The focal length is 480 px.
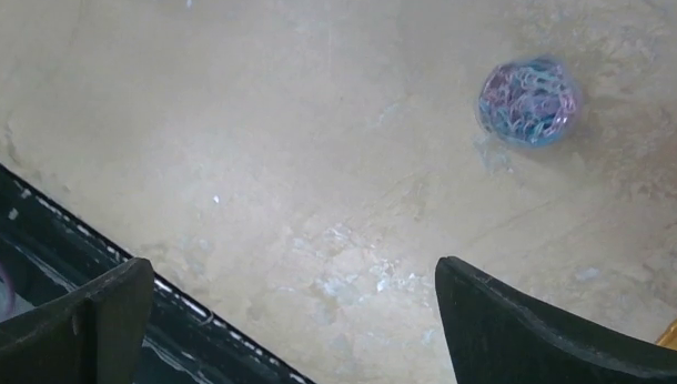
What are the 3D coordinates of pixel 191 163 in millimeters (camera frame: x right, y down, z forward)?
(-130, -25, 417)

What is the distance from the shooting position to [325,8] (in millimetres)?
374

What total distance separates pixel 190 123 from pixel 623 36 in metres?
0.327

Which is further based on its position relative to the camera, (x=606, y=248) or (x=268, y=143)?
(x=268, y=143)

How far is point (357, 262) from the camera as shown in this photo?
1.303 ft

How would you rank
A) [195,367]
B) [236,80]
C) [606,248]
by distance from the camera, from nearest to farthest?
[606,248] < [236,80] < [195,367]

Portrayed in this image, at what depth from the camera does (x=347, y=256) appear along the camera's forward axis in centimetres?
39.9

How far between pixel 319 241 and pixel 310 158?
69 millimetres

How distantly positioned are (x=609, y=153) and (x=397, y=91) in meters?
0.152

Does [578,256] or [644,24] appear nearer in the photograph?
[644,24]

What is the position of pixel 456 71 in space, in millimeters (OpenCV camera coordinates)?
(85, -87, 361)

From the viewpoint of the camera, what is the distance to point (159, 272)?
1.447ft

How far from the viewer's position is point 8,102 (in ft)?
1.479

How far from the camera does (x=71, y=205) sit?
1.483ft

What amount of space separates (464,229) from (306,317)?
0.153m

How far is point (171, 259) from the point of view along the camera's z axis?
436 millimetres

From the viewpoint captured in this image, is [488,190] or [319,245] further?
[319,245]

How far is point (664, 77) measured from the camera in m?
0.335

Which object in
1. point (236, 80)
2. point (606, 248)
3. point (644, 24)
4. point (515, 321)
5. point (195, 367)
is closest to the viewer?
point (515, 321)

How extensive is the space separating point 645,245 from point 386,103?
0.208 metres

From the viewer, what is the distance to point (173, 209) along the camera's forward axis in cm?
42.8

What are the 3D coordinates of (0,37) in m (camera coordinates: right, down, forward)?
(-0.325, -0.150, 0.442)

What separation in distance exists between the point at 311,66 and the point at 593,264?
0.839 ft
